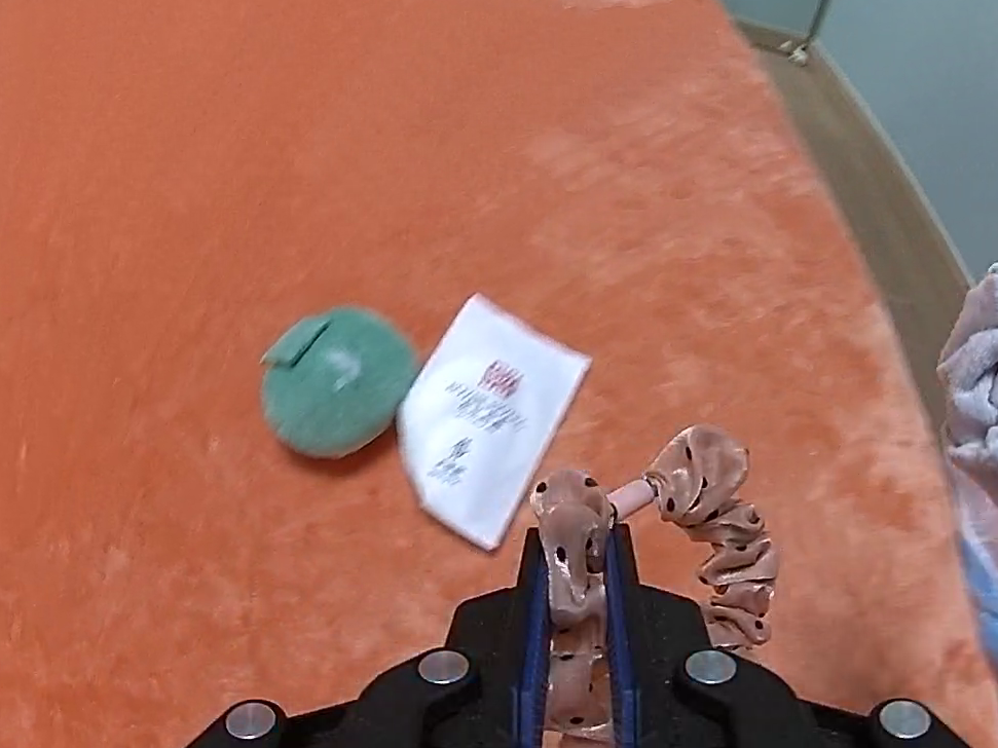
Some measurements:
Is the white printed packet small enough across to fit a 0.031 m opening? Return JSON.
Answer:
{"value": false}
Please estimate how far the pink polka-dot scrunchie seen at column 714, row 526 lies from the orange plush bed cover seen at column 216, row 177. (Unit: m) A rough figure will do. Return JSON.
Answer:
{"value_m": 0.38}
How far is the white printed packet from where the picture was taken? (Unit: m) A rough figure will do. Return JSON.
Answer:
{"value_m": 0.28}
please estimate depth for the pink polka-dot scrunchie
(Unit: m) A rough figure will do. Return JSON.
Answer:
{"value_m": 0.13}
